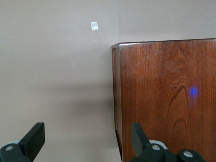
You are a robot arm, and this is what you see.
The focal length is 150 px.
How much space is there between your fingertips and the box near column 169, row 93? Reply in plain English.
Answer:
Distance from the claw tips to the box near column 169, row 93 is estimated at 279 millimeters.
